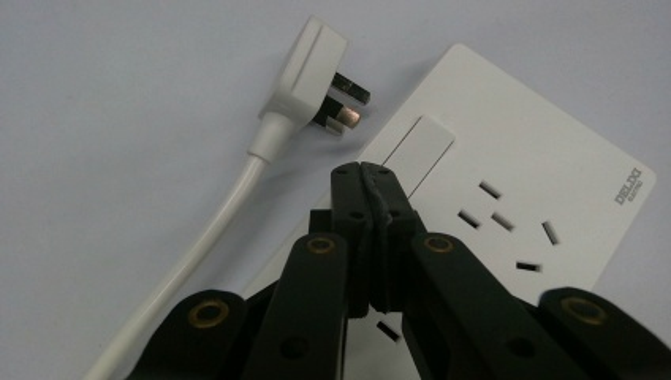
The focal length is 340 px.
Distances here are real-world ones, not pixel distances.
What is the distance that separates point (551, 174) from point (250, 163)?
0.341ft

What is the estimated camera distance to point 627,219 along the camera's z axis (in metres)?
0.11

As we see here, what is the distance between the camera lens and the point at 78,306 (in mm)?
128

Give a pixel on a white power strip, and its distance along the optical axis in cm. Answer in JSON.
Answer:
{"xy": [507, 190], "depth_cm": 11.5}

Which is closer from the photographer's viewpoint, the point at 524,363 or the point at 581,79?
the point at 524,363

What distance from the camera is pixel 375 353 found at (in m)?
0.10

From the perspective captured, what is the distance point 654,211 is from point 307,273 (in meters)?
0.16

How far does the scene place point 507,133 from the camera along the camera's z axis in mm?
120

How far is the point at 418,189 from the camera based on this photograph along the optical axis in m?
0.12

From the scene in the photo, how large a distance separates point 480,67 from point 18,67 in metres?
0.20

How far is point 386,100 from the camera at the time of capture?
150mm

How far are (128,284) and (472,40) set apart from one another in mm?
179

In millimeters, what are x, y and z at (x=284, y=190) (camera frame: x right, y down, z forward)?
(-21, 0, 140)

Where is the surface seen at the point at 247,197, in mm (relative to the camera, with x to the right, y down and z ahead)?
(-31, 2, 121)

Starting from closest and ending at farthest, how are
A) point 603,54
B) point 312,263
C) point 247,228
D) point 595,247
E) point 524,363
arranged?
point 524,363 → point 312,263 → point 595,247 → point 247,228 → point 603,54

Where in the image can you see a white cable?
[197,244]

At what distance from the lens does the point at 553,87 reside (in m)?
0.15

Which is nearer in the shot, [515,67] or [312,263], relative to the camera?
[312,263]

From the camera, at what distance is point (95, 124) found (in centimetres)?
14.6
